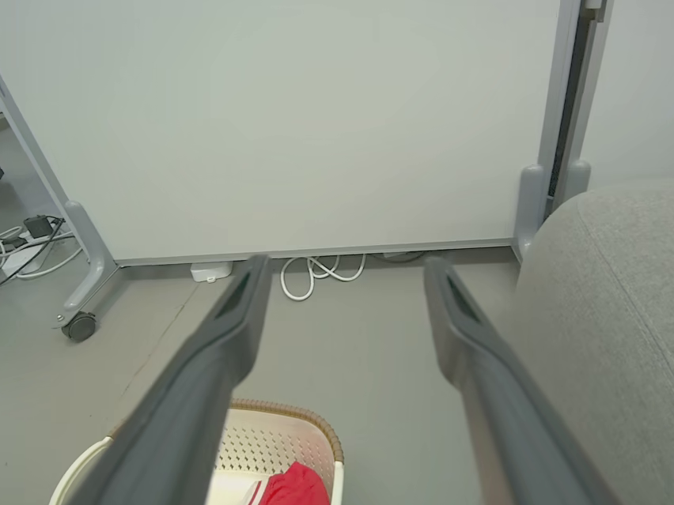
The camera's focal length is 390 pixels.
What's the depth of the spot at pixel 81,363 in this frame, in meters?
0.791
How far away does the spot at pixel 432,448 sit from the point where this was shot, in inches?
21.7
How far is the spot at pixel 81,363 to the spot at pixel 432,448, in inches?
27.6
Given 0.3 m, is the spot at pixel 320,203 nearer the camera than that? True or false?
false
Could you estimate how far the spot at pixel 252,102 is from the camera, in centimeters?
67.7
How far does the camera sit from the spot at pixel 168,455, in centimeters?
5.9
